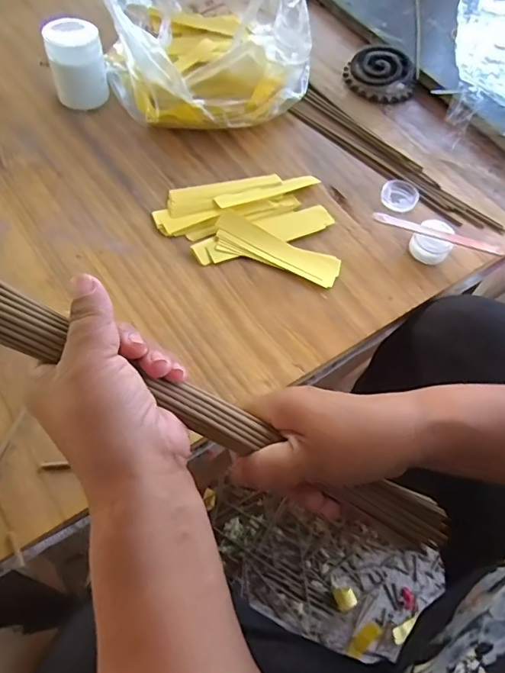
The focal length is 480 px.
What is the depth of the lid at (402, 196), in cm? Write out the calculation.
Edge pixels: (379, 196), (419, 196)
Physical span ≈ 4.1 cm
Span in the image = 419 - 379 = 40 px
Depth = focal length * physical span / span in the image = 480 * 4.1 / 40 = 49.2 cm
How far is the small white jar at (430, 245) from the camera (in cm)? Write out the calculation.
Edge pixels: (432, 218), (432, 265)
Physical span ≈ 4.5 cm
Span in the image = 265 - 218 = 47 px
Depth = focal length * physical span / span in the image = 480 * 4.5 / 47 = 46.0 cm
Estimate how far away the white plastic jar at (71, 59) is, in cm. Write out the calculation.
Edge pixels: (66, 17), (88, 111)
Physical span ≈ 10.1 cm
Span in the image = sqrt((88 - 66)^2 + (111 - 17)^2) = 97 px
Depth = focal length * physical span / span in the image = 480 * 10.1 / 97 = 50.0 cm
